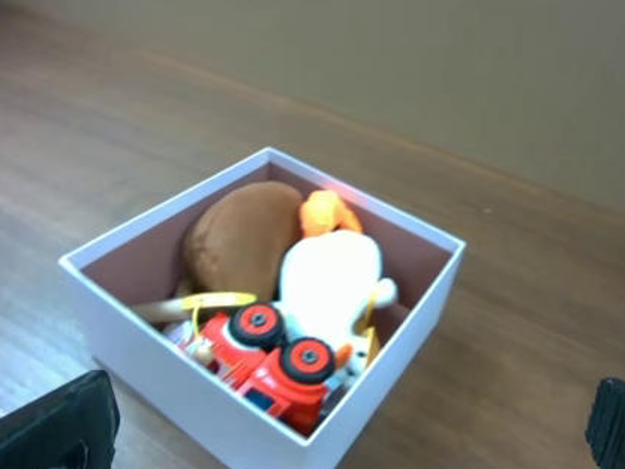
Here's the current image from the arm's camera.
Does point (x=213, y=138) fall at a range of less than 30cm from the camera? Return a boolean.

False

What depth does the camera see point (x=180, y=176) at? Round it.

55cm

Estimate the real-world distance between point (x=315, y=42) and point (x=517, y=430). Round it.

53cm

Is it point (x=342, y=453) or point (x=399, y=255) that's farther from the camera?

Point (x=399, y=255)

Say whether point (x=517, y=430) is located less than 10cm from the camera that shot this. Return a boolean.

False

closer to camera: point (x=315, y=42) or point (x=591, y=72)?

Point (x=591, y=72)

